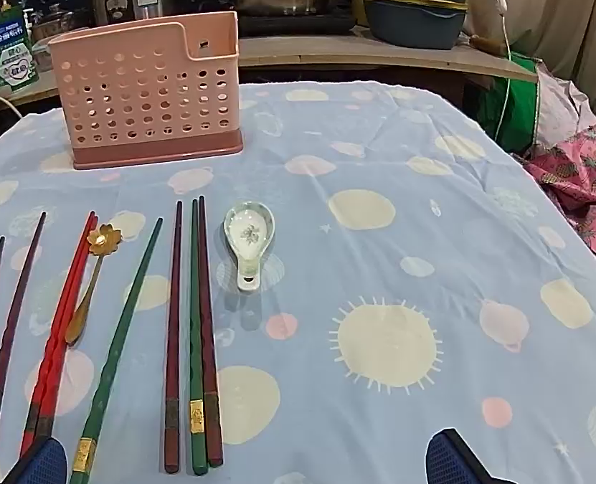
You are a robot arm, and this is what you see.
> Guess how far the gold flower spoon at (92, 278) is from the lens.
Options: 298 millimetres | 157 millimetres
298 millimetres
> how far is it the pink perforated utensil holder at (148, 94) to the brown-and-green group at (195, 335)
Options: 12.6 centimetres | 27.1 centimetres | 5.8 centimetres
27.1 centimetres
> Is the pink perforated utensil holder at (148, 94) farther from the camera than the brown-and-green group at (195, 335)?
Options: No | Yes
Yes
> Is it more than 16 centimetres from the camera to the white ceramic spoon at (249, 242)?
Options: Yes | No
Yes
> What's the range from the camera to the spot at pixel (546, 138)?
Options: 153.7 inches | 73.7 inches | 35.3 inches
35.3 inches
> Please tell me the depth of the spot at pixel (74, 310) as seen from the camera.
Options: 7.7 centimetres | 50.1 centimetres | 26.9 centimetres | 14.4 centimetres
26.9 centimetres
